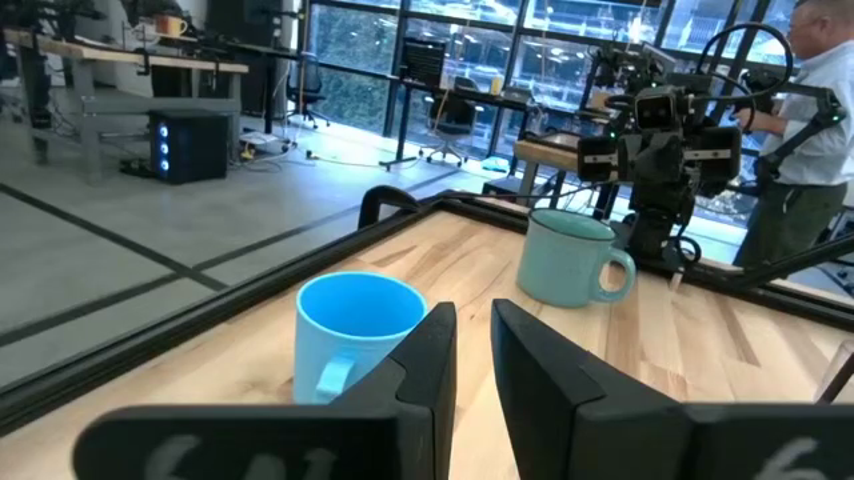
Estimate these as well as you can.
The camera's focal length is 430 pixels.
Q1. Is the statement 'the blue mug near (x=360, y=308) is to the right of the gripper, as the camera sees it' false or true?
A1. False

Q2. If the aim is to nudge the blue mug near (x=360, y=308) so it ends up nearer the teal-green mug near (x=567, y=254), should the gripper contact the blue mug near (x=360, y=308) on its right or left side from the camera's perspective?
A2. Left

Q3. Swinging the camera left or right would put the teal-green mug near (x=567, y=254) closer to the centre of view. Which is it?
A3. Right

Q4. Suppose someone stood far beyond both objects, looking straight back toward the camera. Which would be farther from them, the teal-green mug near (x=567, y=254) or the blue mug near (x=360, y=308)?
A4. The blue mug

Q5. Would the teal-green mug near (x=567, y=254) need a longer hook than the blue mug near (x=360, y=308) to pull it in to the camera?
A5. Yes

